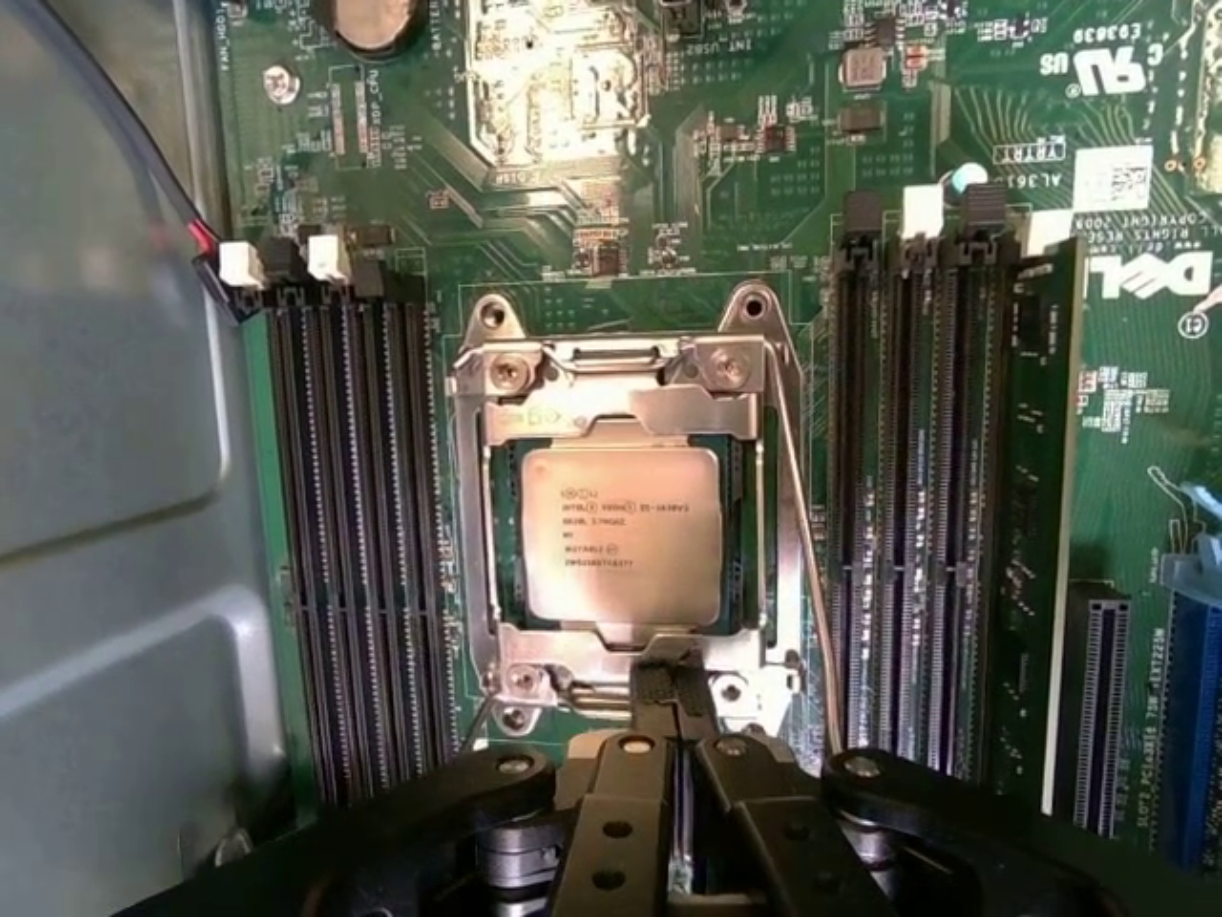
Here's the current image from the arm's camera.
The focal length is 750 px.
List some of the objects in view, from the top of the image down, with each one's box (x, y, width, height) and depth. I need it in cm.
green motherboard: [214, 0, 1008, 846]; 15.8 cm
metal screw: [262, 65, 40, 40]; 16.7 cm
black expansion slot: [829, 191, 55, 554]; 14.5 cm
black memory slot: [968, 233, 52, 543]; 13.9 cm
black memory slot: [884, 239, 52, 521]; 13.9 cm
black memory slot: [926, 241, 40, 531]; 14.9 cm
black memory slot: [832, 245, 46, 498]; 14.4 cm
black expansion slot: [252, 262, 204, 544]; 17.1 cm
metal CPU socket frame: [449, 281, 361, 455]; 15.9 cm
black memory slot: [269, 302, 73, 498]; 17.5 cm
black memory slot: [391, 308, 65, 460]; 16.6 cm
metal screw: [712, 350, 38, 38]; 15.3 cm
metal screw: [491, 355, 40, 39]; 16.2 cm
black expansion slot: [1054, 583, 76, 254]; 14.3 cm
metal screw: [500, 707, 27, 25]; 18.3 cm
metal screw: [621, 737, 34, 18]; 11.4 cm
metal screw: [844, 755, 38, 24]; 10.3 cm

